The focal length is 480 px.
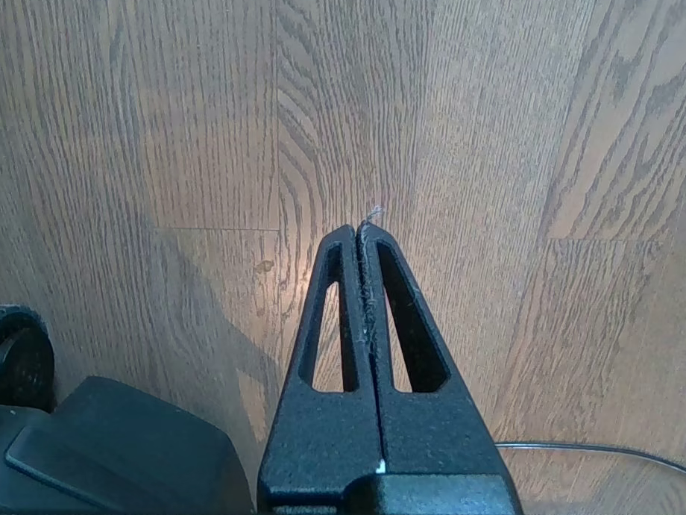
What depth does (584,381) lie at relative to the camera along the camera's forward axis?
1.753 ft

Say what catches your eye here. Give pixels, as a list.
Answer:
- thin cable [622,451]

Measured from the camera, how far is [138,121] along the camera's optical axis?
41.0 centimetres

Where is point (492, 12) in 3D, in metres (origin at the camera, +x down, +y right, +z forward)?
(-0.190, 0.115, 0.380)

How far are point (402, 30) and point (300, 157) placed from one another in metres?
0.13

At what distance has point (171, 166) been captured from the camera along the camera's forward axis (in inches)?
16.82

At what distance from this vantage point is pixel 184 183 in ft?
1.42

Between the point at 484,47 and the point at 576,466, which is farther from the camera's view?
the point at 576,466

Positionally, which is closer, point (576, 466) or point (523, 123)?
point (523, 123)

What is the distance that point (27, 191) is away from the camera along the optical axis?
43.5 centimetres

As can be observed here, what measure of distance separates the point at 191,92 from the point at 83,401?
0.30 m

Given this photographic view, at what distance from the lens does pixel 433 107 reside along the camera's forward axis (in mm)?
409

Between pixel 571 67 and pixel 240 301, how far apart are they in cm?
36.3

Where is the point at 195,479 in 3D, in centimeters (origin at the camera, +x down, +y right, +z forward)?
(20.0, -13.3, 42.4)

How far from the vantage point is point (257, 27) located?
1.247 ft

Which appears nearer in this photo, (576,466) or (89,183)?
(89,183)

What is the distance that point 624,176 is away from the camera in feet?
1.44

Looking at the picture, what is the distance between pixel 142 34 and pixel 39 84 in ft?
0.34
